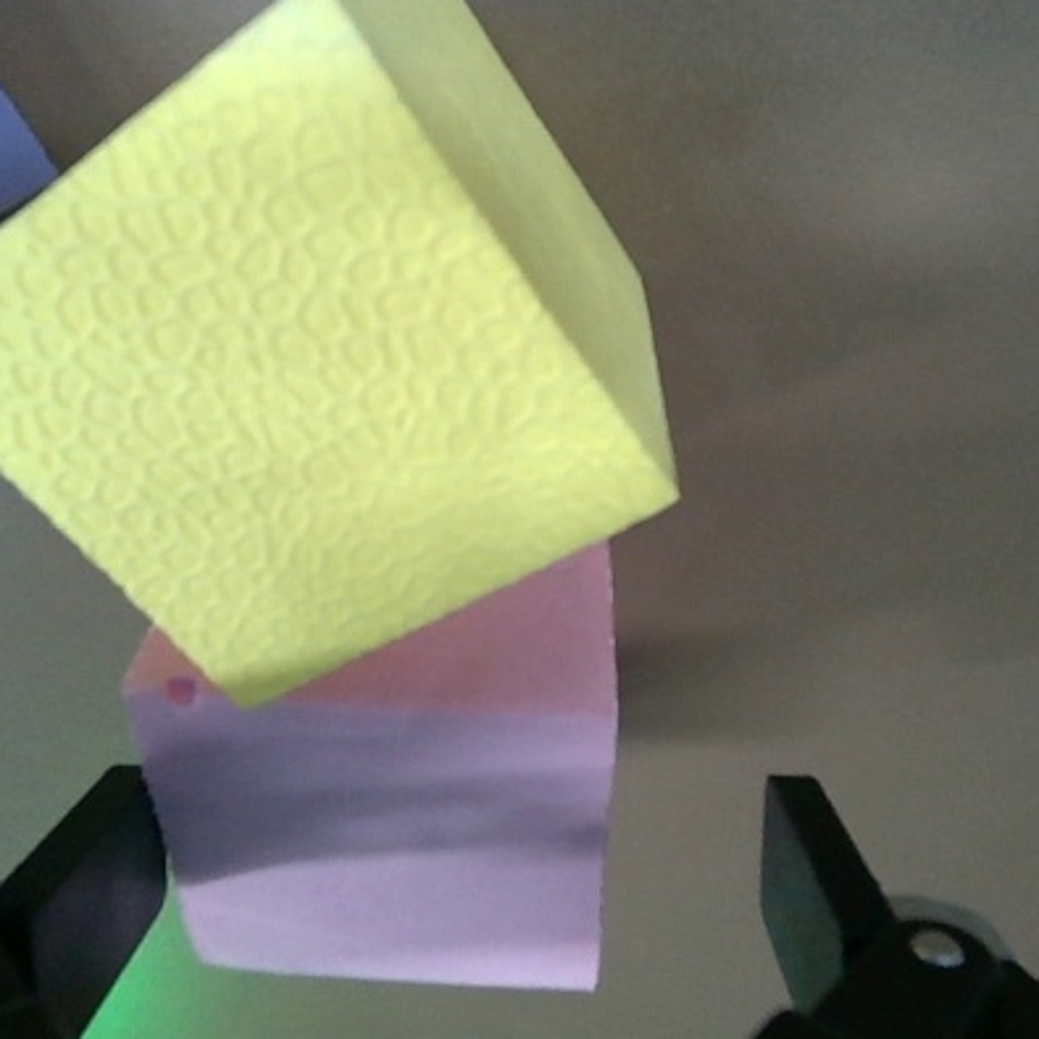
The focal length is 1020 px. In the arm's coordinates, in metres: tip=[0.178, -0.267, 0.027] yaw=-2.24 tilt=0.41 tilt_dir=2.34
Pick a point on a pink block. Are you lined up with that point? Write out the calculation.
Pink block: pixel (393, 808)
Where the gripper would land: (465, 825)
Gap right in the image ~ -0.005 m
Gap up in the image ~ 0.026 m
Image right, in the arm's axes = (cos(yaw), sin(yaw)) = (cos(-2.24), sin(-2.24)) = (-0.620, -0.784)
Image up, in the arm's axes = (-sin(yaw), cos(yaw)) = (0.784, -0.620)
Move = gap right * image right + gap up * image up = -0.005 * (-0.620, -0.784) + 0.026 * (0.784, -0.620) = (0.023, -0.012) m
New position = tip + move = (0.178, -0.267) + (0.023, -0.012) = (0.201, -0.279) m
Length of the move = sqrt(0.023**2 + (-0.012)**2) = 0.026 m
Lined up (within 0.02 m)? 0.026 >= 0.02, so no
